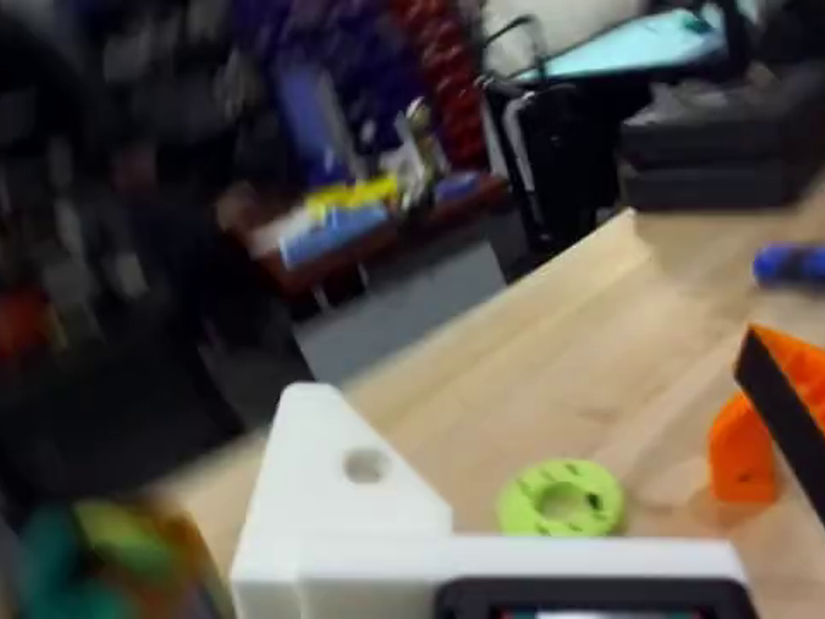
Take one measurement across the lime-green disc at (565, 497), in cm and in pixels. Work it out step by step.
Real size ≈ 8.9 cm
Endpoints: (501, 497), (623, 497)
Size in pixels = 623 - 501 = 122 px
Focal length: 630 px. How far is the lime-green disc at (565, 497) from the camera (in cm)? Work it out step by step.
Depth = focal length × real size / size in pixels = 630 × 8.9 / 122 = 46.0 cm
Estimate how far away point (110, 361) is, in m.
1.369
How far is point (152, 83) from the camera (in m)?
2.436
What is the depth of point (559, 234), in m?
3.043
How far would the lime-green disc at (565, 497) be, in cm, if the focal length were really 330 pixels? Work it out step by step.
Depth = focal length × real size / size in pixels = 330 × 8.9 / 122 = 24.1 cm
